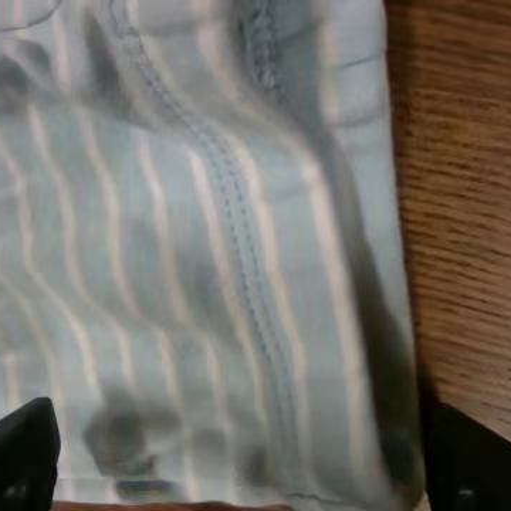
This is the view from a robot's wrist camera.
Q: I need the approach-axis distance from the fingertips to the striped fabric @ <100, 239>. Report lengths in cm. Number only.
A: 1.7
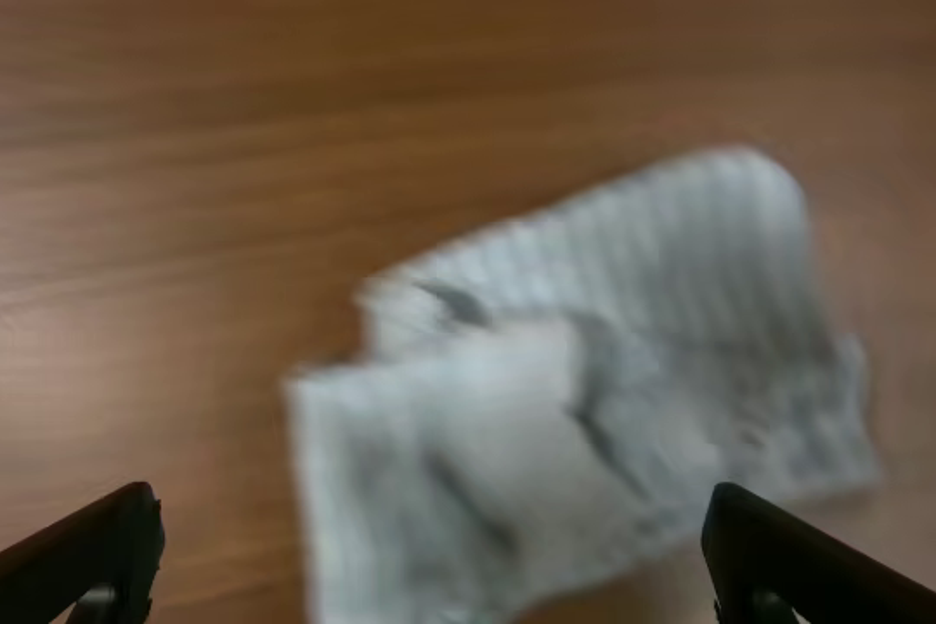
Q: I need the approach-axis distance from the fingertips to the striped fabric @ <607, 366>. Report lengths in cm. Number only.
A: 10.4
